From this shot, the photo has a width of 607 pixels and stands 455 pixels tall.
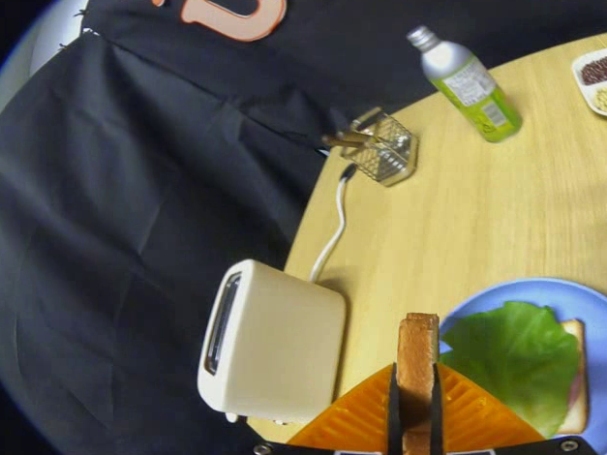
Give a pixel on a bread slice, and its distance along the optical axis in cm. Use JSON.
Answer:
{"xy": [575, 396], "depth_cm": 13.1}

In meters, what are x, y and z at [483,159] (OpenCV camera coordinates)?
(0.233, -0.110, 0.365)

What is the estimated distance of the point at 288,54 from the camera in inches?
29.58

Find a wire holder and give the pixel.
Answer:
(383,150)

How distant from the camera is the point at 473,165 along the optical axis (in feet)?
1.233

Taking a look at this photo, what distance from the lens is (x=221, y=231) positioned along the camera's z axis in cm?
103.3

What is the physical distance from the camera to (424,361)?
4.56 inches

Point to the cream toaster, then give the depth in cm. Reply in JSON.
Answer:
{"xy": [271, 351], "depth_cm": 35.0}

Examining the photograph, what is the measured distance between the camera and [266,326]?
35.8 cm

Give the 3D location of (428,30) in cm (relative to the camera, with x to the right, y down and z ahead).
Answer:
(11.0, -25.1, 26.5)

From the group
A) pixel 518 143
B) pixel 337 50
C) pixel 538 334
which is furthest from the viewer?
pixel 337 50

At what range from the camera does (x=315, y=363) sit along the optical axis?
37.1cm

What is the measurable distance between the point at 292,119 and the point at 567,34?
0.856m

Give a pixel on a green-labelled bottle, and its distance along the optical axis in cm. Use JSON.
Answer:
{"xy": [470, 87], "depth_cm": 29.1}

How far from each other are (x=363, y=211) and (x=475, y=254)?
271 mm

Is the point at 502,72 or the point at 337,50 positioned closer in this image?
the point at 502,72

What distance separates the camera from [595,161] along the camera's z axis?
214 mm

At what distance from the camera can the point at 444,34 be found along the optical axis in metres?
0.488

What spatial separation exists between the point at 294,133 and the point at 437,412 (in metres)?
1.074

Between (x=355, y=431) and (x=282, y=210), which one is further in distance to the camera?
(x=282, y=210)

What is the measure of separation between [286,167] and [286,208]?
162 mm
